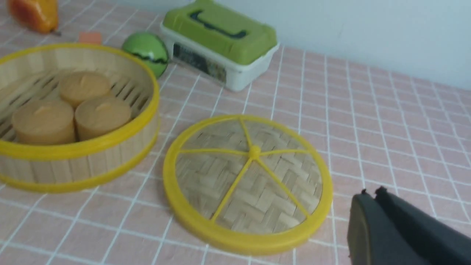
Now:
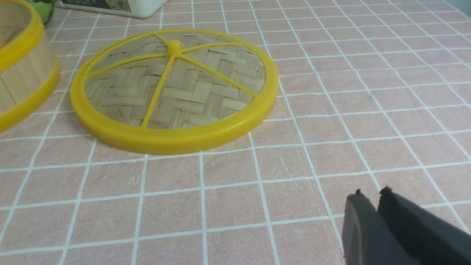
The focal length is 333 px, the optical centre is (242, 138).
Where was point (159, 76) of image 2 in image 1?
[236, 175]
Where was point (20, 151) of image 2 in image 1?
[115, 208]
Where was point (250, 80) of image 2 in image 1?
[308, 198]
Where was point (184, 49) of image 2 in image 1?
[261, 153]
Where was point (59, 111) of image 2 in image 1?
[150, 175]
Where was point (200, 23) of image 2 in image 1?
[278, 110]
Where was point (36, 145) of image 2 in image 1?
[127, 207]
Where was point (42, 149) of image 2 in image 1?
[132, 211]
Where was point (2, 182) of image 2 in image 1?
[98, 234]
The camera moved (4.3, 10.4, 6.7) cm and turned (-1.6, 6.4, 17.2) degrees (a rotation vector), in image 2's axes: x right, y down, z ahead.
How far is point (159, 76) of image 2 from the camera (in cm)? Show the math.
In image 1: (236, 175)
Lens distortion: small
Without the rotation = (236, 175) rotated by (1.6, -6.4, -17.2) degrees = (209, 172)
Disparity in y = 172 − 76 = 96 px
Pixels from centre = 172 − 138 = 34 px
Depth = (focal length × move down − pixels from centre × move ahead) / disparity = (333 × 10.4 − 34 × 6.7) / 96 = (3463.2 − 227.8) / 96 = 3235.4 / 96 = 33.7 cm
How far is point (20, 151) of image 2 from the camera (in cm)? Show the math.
In image 1: (115, 208)
Lens distortion: small
Without the rotation = (115, 208) rotated by (1.6, -6.4, -17.2) degrees = (99, 243)
Disparity in y = 243 − 151 = 92 px
Pixels from centre = 243 − 138 = 105 px
Depth = (focal length × move down − pixels from centre × move ahead) / disparity = (333 × 10.4 − 105 × 6.7) / 92 = (3463.2 − 703.5) / 92 = 2759.7 / 92 = 30.0 cm
